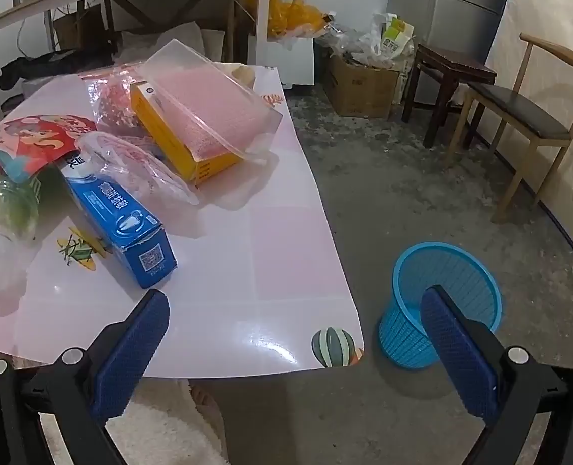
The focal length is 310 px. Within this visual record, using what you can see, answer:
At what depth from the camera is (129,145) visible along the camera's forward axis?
0.221 meters

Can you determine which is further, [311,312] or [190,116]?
[190,116]

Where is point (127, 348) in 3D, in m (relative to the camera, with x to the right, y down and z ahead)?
(-0.046, 0.035, 0.078)

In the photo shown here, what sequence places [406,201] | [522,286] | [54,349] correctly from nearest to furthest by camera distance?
1. [54,349]
2. [522,286]
3. [406,201]

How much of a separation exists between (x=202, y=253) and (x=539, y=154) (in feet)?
5.059

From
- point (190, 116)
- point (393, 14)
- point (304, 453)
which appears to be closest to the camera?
point (190, 116)

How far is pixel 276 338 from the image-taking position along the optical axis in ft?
0.644

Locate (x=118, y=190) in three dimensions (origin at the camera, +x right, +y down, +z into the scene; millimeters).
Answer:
(-129, -30, 212)

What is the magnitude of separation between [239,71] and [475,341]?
40.6cm

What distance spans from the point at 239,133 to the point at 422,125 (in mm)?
1536

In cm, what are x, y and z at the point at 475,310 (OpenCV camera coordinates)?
(40.6, 17.7, 56.9)

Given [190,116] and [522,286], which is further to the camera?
[522,286]

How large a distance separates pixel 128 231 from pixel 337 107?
1492 millimetres

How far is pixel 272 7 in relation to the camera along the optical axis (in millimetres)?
1359

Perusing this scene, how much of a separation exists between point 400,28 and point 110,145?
182.3 cm

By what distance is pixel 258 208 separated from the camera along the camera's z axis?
0.922 ft

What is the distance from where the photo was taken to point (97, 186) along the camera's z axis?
21.4 centimetres

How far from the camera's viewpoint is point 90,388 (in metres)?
0.059

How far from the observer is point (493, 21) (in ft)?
3.974

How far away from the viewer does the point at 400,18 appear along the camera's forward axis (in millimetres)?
1549

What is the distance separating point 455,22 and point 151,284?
1.908 metres

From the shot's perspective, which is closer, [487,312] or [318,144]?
[487,312]

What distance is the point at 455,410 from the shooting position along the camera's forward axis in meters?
0.549
